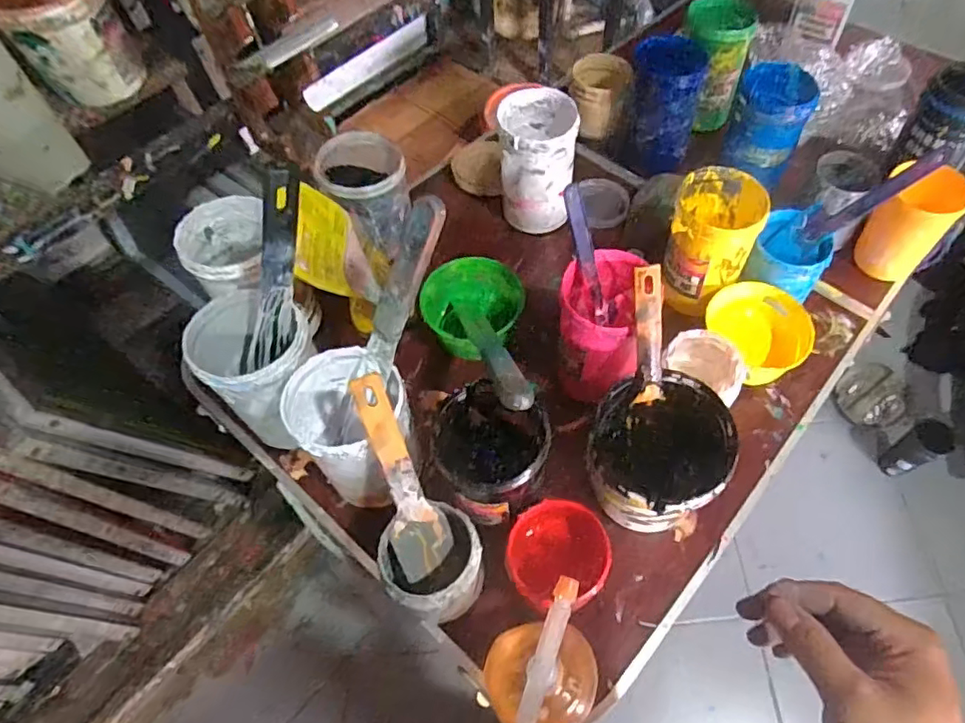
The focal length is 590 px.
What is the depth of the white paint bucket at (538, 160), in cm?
74.8
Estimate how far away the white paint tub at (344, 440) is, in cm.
54.6
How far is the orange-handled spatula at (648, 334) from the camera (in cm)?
52.5
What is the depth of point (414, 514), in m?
0.471
